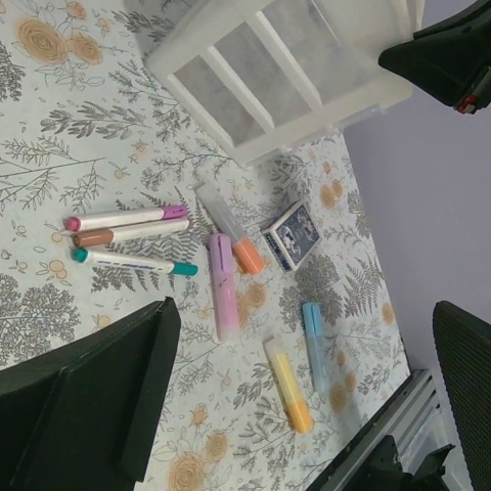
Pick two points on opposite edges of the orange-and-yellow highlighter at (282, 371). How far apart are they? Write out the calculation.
Real span: about 11.8 cm
Edge pixels: (270, 339), (305, 432)
Span in pixels = sqrt((305 - 270)^2 + (432 - 339)^2) = 99 px
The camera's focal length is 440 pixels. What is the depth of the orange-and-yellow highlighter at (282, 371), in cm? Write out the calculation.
Depth = focal length * real span / span in pixels = 440 * 11.8 / 99 = 52.4 cm
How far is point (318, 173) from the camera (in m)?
0.702
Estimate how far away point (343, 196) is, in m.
0.746
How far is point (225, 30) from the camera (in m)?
0.415
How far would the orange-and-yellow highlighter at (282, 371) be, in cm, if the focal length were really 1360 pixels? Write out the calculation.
Depth = focal length * real span / span in pixels = 1360 * 11.8 / 99 = 162.1 cm
